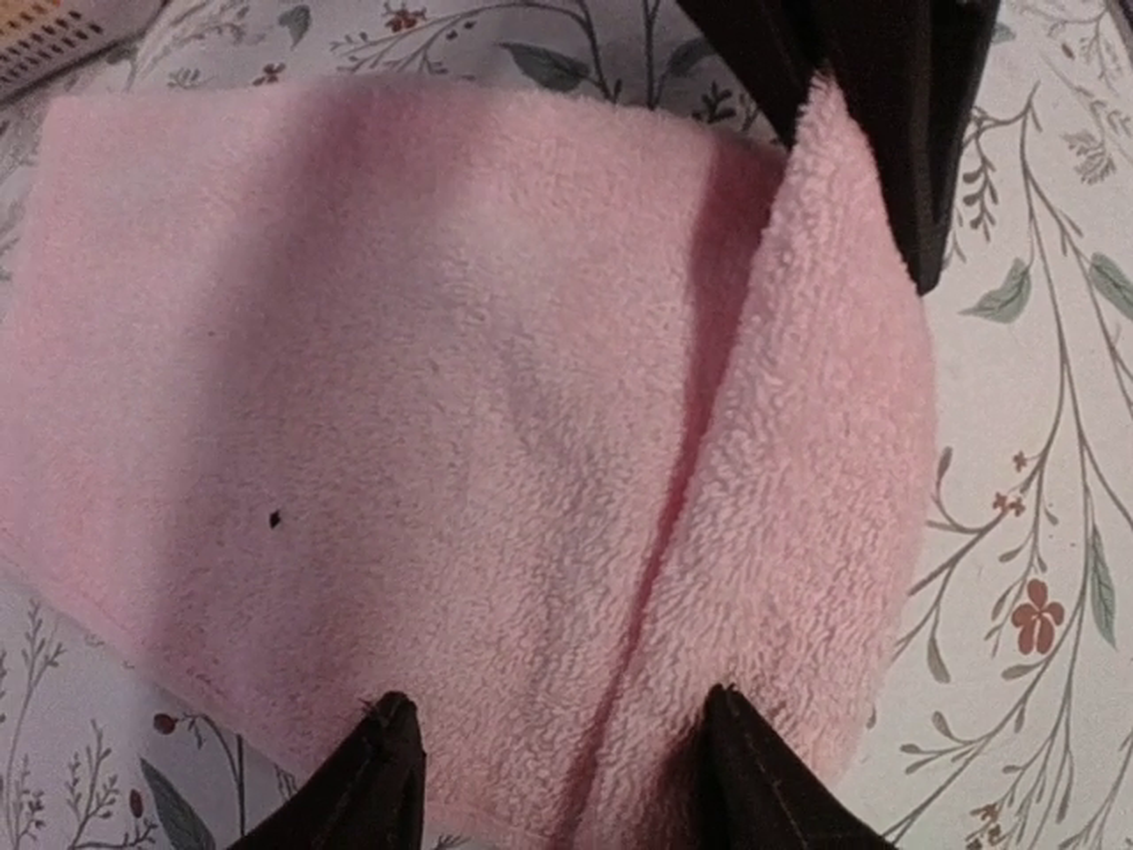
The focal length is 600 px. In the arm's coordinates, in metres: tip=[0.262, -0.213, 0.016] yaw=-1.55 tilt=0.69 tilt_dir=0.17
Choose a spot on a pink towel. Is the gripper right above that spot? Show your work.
Pink towel: pixel (508, 408)
Where the gripper would land: (563, 721)
Error right in the picture ~ -0.010 m
Error up in the picture ~ 0.055 m
Picture right, in the arm's axes = (cos(yaw), sin(yaw)) = (cos(-1.55), sin(-1.55)) = (0.021, -1.000)
Picture up, in the arm's axes = (-sin(yaw), cos(yaw)) = (1.000, 0.021)
Move = error right * picture right + error up * picture up = -0.010 * (0.021, -1.000) + 0.055 * (1.000, 0.021) = (0.055, 0.011) m
Goal = tip + move = (0.262, -0.213) + (0.055, 0.011) = (0.317, -0.202) m
Distance to move = sqrt(0.055**2 + 0.011**2) = 0.056 m
Lined up (within 0.02 m)? 0.056 >= 0.02, so no
